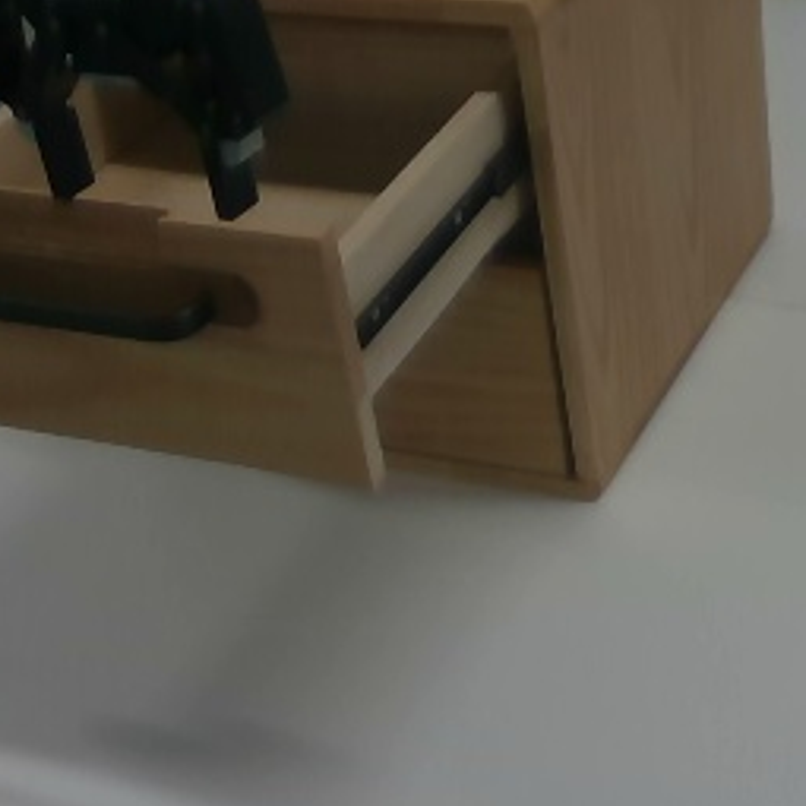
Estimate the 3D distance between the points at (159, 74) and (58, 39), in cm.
4.9
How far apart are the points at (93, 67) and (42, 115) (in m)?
0.049
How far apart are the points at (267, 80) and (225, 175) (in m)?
0.045
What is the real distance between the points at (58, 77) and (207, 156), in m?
0.081
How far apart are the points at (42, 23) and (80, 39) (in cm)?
1.6
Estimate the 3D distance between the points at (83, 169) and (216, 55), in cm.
12.9
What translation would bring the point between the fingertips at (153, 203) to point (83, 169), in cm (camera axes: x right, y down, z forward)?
-3.5, -1.7, 2.1
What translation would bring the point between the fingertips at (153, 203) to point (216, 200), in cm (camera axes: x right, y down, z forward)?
3.3, 0.2, -3.6
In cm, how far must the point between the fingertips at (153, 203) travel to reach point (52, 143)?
5.2
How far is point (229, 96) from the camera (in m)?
0.759
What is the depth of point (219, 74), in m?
0.755
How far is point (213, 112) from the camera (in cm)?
77.4
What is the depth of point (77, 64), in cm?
79.5
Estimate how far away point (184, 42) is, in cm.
79.0
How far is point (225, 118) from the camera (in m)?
0.766
